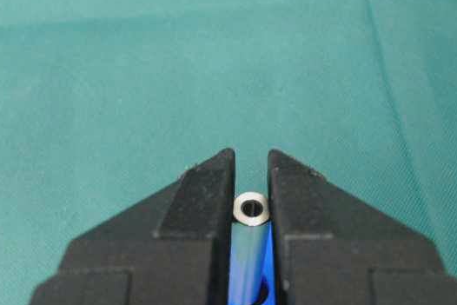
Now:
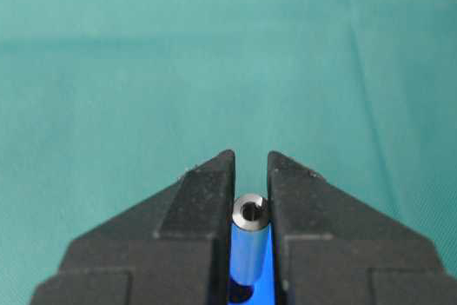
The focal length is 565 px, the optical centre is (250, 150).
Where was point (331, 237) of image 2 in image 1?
on the gripper
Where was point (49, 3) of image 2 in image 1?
out of view
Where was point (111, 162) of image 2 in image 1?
[113, 154]
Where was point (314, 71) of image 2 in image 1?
[328, 49]
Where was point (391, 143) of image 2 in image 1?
[412, 126]
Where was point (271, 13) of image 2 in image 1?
out of view
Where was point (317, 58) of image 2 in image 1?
[331, 35]
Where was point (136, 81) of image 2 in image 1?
[138, 66]
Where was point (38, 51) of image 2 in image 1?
[33, 37]
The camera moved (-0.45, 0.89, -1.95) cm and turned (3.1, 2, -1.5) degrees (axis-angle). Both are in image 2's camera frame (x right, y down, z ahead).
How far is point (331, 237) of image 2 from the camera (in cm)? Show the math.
In image 1: it moves with the camera, so can't triangulate
Estimated depth ≈ 9.7 cm
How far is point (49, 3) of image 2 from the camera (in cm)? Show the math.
In image 1: out of view, so can't triangulate
Estimated depth ≈ 33.9 cm
